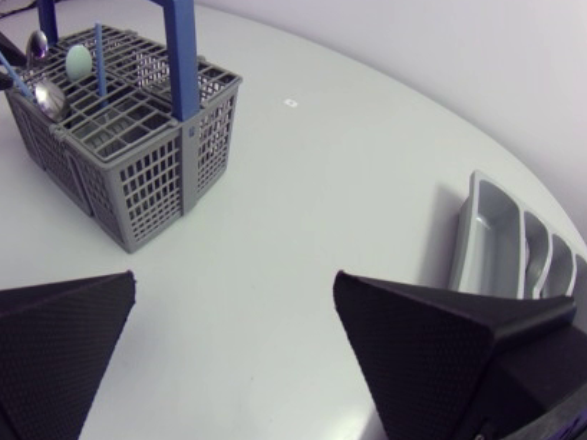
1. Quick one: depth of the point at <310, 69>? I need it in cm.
Depth: 54.3 cm.
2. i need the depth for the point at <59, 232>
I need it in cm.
Approximately 25.5 cm.
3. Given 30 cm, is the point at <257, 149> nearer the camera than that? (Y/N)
N.
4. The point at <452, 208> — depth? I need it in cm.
Approximately 41.1 cm.
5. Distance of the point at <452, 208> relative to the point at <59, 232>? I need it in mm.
Roughly 469 mm in a straight line.
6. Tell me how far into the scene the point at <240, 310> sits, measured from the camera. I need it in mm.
Estimated at 265 mm.
